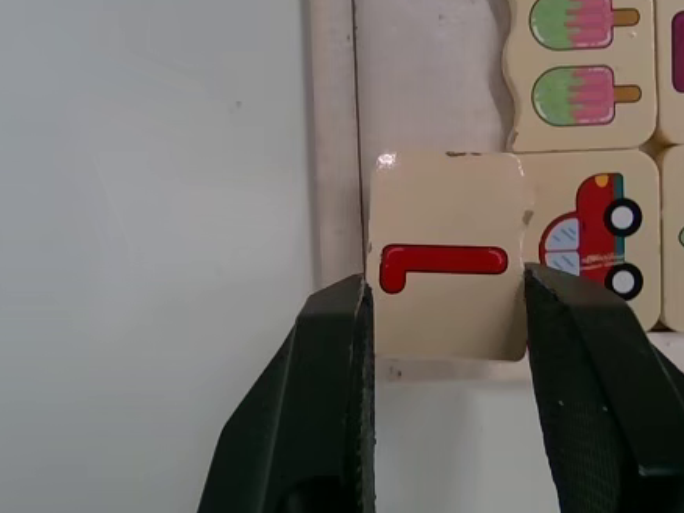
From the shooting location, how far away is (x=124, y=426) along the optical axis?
127 mm

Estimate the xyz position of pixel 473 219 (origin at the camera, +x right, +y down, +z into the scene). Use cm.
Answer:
(2.1, -0.6, 9.7)

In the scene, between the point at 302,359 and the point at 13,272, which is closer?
the point at 302,359

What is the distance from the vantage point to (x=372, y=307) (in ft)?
0.309

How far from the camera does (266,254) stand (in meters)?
0.122

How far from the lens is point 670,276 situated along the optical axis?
0.110 m

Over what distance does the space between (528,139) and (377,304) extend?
0.141 feet

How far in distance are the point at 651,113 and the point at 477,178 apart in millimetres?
39

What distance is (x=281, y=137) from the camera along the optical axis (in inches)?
4.68

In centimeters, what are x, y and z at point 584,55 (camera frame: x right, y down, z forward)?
(4.4, -3.7, 10.8)

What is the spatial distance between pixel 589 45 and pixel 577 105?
1.1 cm

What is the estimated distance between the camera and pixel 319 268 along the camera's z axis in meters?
0.121

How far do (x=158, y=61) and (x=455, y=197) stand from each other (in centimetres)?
6.4

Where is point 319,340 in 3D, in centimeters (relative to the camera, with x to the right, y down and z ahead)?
(-0.3, 1.0, 7.5)

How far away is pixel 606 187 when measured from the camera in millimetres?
110

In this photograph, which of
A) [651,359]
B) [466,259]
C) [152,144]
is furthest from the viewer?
[152,144]

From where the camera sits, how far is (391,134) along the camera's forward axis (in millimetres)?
115

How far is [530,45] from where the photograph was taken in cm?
10.9

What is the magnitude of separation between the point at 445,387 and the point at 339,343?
0.052 meters

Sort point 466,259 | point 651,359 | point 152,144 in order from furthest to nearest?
point 152,144 → point 466,259 → point 651,359

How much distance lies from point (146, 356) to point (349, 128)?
0.060 m

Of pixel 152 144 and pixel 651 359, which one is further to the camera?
pixel 152 144

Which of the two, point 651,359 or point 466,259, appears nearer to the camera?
point 651,359
